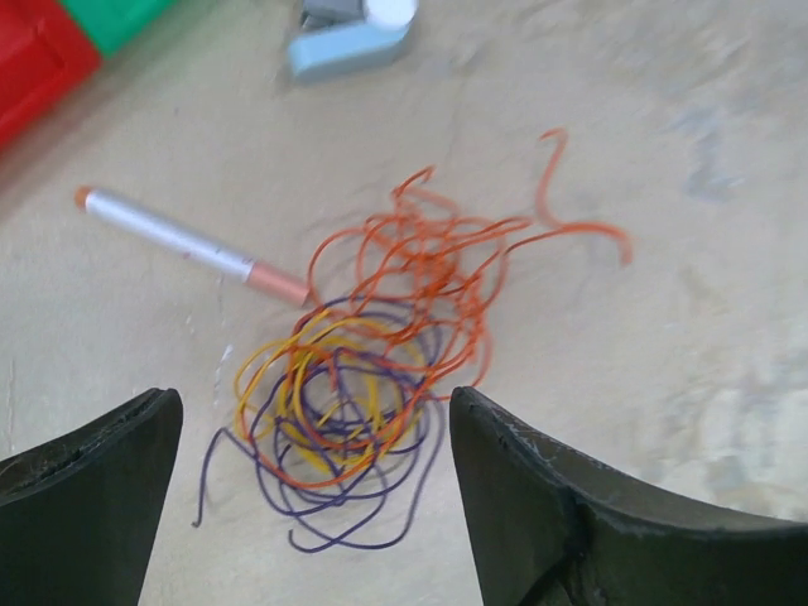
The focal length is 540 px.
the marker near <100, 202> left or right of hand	left
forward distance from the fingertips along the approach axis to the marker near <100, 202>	13.5 centimeters
